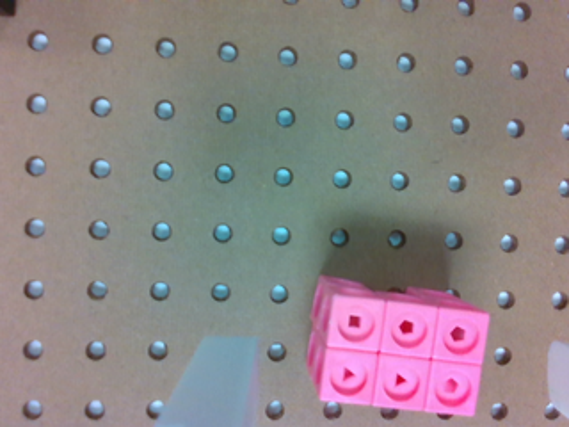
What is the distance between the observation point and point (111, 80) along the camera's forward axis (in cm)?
22.5

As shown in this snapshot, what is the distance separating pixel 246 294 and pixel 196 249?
29 millimetres

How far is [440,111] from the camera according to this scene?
0.238 meters

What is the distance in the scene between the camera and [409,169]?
238 millimetres

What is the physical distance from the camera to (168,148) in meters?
0.228

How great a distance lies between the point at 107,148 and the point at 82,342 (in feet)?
0.266

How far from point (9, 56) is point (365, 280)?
17.3 cm

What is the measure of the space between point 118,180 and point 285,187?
70mm

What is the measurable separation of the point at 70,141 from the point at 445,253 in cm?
16.6

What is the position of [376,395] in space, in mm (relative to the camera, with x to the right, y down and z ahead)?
(33, 67, 201)

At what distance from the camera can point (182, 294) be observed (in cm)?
23.1

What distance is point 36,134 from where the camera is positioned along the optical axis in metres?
0.223

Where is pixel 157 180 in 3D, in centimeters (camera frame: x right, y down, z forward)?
(-5.4, -1.3, 22.8)

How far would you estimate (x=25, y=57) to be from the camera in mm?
222

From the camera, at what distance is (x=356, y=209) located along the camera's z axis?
23.6 centimetres

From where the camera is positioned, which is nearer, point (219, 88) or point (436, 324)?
point (436, 324)

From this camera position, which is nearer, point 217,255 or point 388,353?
point 388,353

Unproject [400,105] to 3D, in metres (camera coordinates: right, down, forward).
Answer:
(0.050, -0.046, 0.236)

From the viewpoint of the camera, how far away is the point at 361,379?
0.201 metres

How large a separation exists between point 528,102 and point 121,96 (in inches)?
6.89

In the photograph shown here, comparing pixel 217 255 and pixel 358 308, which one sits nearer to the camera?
pixel 358 308
